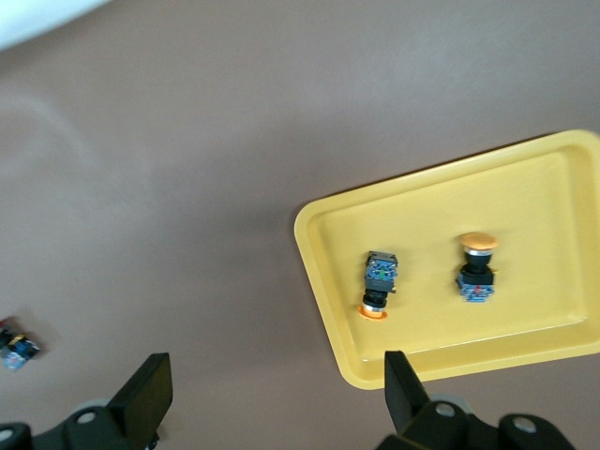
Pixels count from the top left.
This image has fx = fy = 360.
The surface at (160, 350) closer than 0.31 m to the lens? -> No
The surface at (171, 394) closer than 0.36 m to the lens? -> Yes
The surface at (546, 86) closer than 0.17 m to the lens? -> No
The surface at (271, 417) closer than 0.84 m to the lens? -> Yes
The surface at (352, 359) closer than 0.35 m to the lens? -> No
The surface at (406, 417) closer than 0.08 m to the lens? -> No
